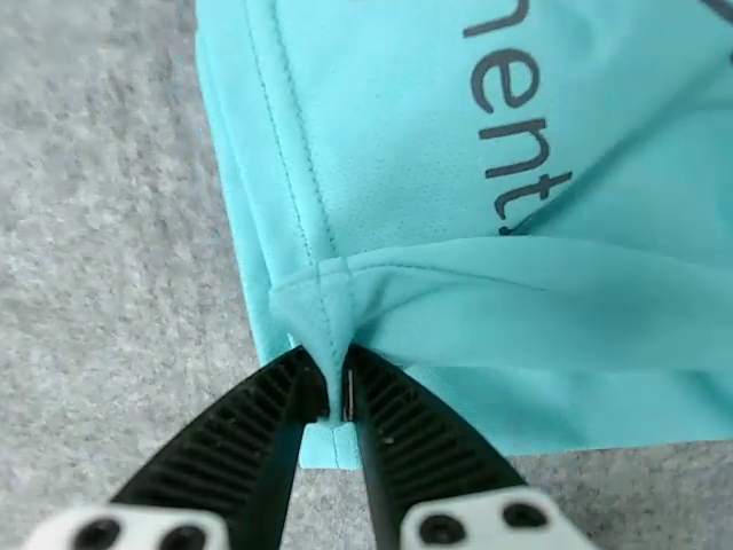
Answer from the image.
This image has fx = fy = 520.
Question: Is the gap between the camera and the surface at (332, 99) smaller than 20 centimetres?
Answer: Yes

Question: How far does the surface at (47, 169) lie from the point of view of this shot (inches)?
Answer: 5.8

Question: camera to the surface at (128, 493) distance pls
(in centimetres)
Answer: 8.1

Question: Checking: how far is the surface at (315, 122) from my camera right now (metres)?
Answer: 0.126

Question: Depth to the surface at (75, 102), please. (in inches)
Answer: 5.6

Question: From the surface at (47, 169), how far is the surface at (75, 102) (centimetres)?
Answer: 2.1

